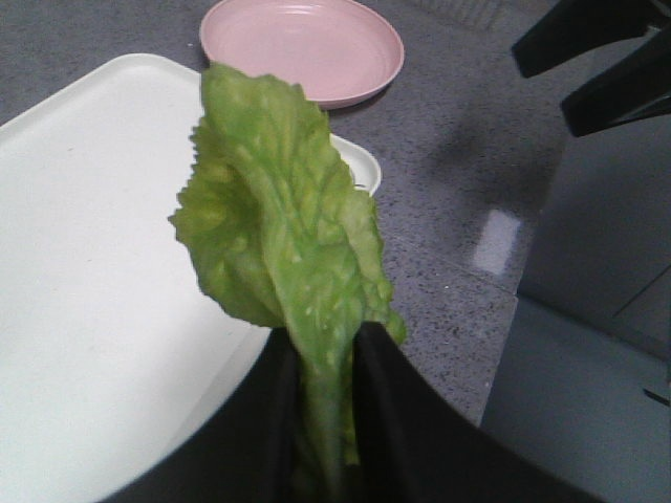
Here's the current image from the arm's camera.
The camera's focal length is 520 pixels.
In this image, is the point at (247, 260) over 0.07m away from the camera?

yes

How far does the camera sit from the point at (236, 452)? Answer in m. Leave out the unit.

0.07

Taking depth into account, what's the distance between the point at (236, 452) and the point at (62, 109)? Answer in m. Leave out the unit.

0.43

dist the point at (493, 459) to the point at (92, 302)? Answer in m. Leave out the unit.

0.31

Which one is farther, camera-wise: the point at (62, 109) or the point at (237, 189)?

point at (62, 109)

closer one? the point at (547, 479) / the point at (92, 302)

point at (547, 479)

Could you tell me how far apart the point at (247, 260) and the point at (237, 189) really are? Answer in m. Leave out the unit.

0.02

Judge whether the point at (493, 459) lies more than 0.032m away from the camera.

yes

